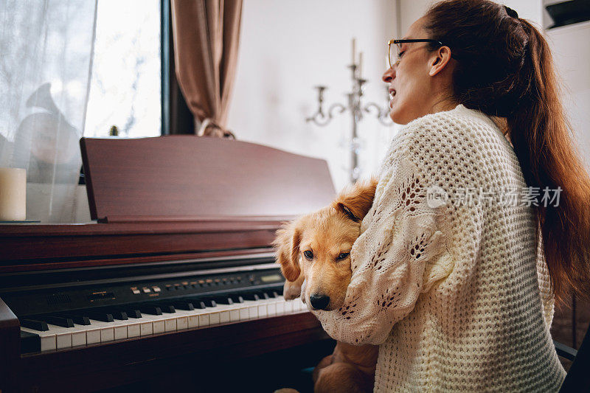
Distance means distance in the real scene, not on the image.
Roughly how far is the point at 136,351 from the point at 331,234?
0.62 metres

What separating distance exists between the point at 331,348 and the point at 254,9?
84.9 inches

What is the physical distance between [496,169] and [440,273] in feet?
0.90

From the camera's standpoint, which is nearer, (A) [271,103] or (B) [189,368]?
(B) [189,368]

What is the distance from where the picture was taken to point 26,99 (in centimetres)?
197

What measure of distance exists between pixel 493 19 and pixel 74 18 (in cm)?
180

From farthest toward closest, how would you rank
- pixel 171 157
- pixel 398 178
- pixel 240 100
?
pixel 240 100 → pixel 171 157 → pixel 398 178

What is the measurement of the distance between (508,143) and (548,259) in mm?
335

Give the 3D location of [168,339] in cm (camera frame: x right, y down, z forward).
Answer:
(-36, 40, 128)

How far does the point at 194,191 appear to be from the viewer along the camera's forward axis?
5.80ft

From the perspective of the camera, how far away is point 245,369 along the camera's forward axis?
1.88 meters

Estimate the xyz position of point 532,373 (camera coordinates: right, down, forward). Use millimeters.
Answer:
(537, 401, 1028)

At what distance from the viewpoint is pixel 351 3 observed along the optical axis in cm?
369

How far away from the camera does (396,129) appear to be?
4.12 meters

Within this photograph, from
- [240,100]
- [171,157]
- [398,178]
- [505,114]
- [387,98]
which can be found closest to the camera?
[398,178]

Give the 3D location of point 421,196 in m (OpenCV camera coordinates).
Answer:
(0.28, 0.00, 0.99)

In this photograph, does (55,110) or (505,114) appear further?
(55,110)

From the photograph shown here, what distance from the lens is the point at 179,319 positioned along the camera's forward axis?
1319 mm

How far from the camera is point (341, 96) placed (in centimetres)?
363

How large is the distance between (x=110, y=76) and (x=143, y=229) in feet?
4.27

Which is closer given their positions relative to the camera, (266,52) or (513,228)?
(513,228)

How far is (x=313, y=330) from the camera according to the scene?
5.23 feet

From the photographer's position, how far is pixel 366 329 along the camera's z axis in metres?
1.02
